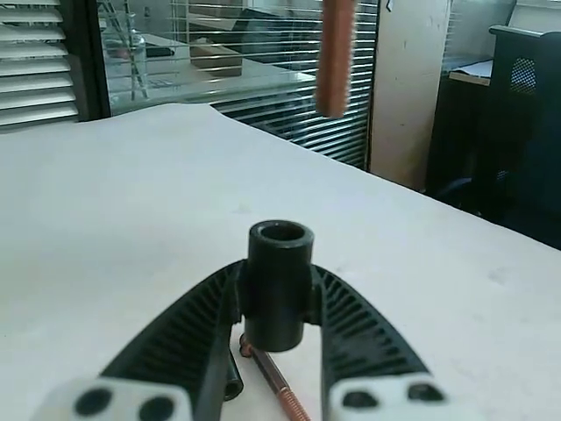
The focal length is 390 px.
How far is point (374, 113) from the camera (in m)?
1.334
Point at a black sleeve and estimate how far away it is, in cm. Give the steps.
Pixel: (280, 282)
Edges: (268, 351), (284, 220)
Size in the image = √((284 - 268)² + (351 - 220)²) = 132 px
Physical size ≈ 4.3 cm
Depth = focal length × physical size / size in the image = 390 × 4.3 / 132 = 12.7 cm
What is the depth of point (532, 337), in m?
0.306
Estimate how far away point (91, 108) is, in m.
0.734
